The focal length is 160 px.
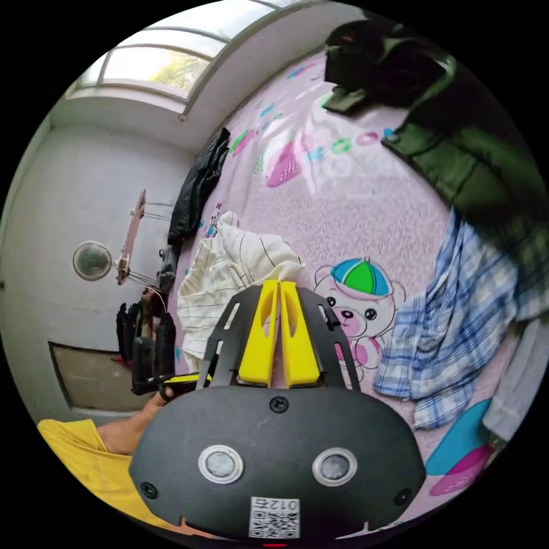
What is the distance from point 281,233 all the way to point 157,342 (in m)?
0.870

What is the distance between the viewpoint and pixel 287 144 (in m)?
0.272

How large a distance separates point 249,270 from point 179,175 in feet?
6.363

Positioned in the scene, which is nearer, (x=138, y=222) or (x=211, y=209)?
(x=211, y=209)

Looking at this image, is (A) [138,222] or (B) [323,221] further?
(A) [138,222]

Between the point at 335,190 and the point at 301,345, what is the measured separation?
0.197m

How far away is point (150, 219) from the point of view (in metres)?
1.199

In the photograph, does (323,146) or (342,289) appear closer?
(342,289)

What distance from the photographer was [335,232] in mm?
177

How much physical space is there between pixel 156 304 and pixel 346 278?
1148mm

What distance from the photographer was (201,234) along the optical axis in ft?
1.763

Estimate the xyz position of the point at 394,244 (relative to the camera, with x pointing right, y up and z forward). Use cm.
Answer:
(11.7, 3.4, 12.9)

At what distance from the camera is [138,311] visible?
0.852m

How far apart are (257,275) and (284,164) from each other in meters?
0.234

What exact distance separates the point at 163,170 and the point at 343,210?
199.4cm

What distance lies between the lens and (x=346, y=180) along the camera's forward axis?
17.2cm

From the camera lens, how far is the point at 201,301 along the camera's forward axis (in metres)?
0.379

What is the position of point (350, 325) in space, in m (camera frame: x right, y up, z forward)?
(0.078, -0.047, 0.149)

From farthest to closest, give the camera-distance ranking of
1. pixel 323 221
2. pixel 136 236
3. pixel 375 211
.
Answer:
pixel 136 236
pixel 323 221
pixel 375 211

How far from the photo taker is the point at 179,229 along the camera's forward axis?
0.579 metres

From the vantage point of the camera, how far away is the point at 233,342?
7.1 cm

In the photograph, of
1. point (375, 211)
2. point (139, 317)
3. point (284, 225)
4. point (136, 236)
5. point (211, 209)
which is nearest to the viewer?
point (375, 211)

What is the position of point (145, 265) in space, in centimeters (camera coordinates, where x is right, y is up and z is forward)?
(-119.2, 13.1, 120.4)
